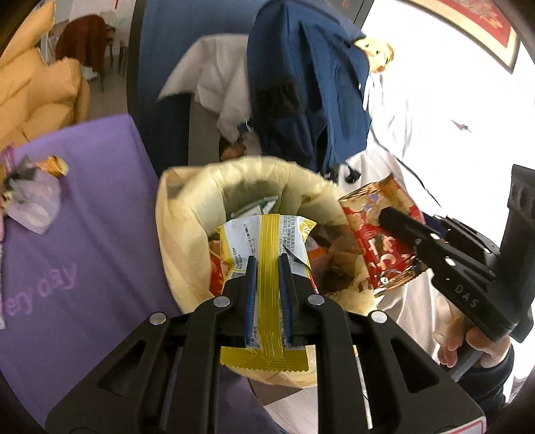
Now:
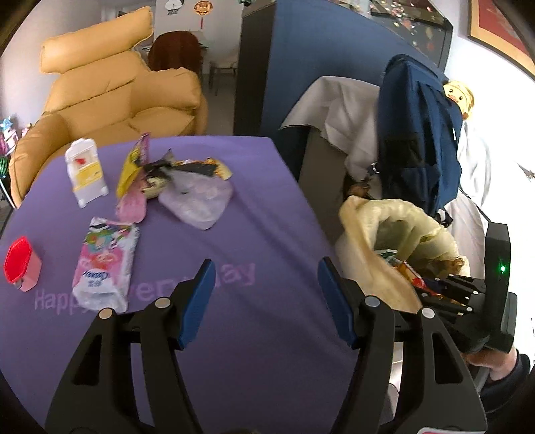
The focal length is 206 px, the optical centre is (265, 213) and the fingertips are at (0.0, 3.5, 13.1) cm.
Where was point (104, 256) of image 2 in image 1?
out of view
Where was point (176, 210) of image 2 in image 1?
[20, 220]
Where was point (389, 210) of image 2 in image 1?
[240, 170]
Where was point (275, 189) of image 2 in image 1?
[112, 173]
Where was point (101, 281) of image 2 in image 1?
out of view
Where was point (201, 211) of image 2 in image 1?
[41, 215]
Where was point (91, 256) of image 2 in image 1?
out of view
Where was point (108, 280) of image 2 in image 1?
out of view
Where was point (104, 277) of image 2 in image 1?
out of view
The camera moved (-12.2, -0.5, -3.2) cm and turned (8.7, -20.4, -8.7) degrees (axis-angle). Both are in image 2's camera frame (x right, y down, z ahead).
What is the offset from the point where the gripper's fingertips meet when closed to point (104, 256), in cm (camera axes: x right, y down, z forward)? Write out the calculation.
In image 1: out of view, so can't triangulate
Depth ≈ 15.9 cm
Right of the camera ≈ -16.4 cm
Down from the camera ≈ 4.4 cm
From the fingertips = (right, down, depth) − fingertips = (-16.4, 4.4, 15.9) − (0.0, 3.5, 13.1) = (-16.4, 0.9, 2.8) cm
Would the fingertips close on that exact spot? no
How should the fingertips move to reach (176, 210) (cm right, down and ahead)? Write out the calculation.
In image 1: (20, 220)
Lens distortion: too large to triangulate
Depth ≈ 22.2 cm
Right of the camera ≈ -10.3 cm
Down from the camera ≈ -0.3 cm
From the fingertips = (right, down, depth) − fingertips = (-10.3, -0.3, 22.2) − (0.0, 3.5, 13.1) = (-10.3, -3.8, 9.1) cm
Would the fingertips close on that exact spot? no
